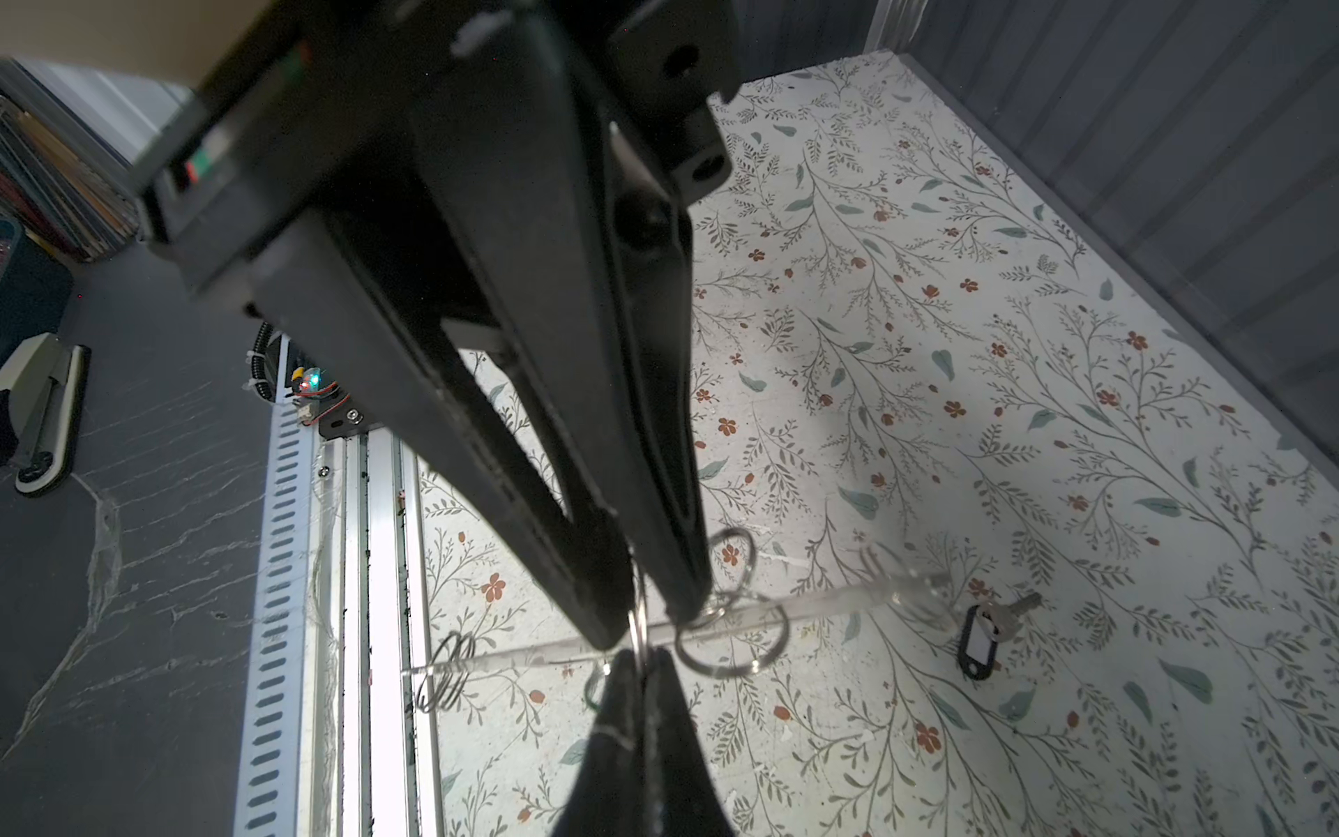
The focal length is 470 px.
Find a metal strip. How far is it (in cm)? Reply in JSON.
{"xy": [267, 774], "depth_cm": 31.5}
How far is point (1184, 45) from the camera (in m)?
0.420
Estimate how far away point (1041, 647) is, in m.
0.329
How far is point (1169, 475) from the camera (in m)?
0.378
